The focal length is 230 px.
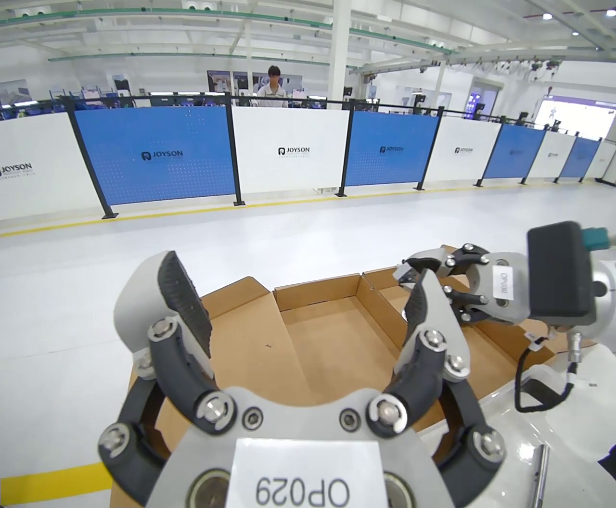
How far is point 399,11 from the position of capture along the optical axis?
12.237ft

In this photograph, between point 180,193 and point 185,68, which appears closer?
point 180,193

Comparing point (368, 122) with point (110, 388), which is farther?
point (368, 122)

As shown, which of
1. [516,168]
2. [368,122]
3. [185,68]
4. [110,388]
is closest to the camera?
[110,388]

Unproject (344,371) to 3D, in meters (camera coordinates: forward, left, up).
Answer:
(0.402, -0.079, -0.196)

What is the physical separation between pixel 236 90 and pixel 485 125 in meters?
4.008

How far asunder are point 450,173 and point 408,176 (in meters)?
0.865

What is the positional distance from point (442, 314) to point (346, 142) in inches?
129.30

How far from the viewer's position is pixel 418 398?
6.8cm

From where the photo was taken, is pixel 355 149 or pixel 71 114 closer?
pixel 71 114

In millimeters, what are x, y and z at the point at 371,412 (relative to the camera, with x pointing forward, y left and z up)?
(59, -19, -40)

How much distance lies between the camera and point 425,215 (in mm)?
2823

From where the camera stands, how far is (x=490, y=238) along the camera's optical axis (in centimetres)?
237.3

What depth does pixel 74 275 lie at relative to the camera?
5.271 ft

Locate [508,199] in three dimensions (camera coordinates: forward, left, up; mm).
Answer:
(3560, -3397, 983)

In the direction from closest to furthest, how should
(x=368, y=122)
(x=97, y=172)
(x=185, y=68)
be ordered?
(x=97, y=172) < (x=368, y=122) < (x=185, y=68)

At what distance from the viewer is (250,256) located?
75.77 inches

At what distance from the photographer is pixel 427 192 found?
3.635m

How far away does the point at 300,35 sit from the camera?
12.394 feet

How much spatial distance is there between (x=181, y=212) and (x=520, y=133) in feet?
18.270

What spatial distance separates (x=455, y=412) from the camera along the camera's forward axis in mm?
74

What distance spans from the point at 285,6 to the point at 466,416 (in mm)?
5474

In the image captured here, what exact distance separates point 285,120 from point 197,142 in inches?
39.00
